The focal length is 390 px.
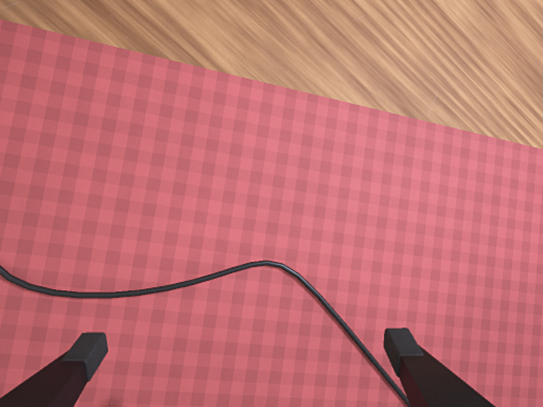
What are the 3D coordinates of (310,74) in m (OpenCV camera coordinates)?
(0.029, -0.097, 0.296)

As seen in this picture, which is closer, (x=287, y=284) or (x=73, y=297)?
(x=73, y=297)

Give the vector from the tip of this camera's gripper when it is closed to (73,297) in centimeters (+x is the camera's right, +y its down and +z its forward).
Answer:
(-11.3, 0.8, 9.8)

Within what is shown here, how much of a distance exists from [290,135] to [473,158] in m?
0.160

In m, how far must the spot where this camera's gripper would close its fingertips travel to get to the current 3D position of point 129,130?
0.175

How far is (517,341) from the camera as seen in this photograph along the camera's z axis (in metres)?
0.324

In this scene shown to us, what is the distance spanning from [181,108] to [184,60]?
0.034 meters

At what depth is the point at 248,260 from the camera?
0.274 m

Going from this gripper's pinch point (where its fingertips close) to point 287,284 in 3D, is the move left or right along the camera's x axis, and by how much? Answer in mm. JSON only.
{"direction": "right", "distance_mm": 21}

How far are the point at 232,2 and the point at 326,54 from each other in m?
0.078

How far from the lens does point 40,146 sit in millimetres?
247

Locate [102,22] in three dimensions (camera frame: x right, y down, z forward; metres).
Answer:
(-0.113, -0.121, 0.262)

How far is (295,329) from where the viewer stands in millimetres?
279

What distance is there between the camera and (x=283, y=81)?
0.952ft

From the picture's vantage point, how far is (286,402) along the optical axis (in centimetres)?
27.4

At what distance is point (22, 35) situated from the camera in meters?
0.249

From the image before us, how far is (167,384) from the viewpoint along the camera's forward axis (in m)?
0.256

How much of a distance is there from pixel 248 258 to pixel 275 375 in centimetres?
8.4

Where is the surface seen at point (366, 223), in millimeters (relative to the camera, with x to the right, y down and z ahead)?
(72, 15, 298)

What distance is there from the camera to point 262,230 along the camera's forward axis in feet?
0.913

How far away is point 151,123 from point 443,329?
26.9cm

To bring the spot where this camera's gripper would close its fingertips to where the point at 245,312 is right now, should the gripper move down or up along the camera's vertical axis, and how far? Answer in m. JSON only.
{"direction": "down", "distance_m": 0.025}

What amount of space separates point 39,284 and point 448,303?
0.293 meters
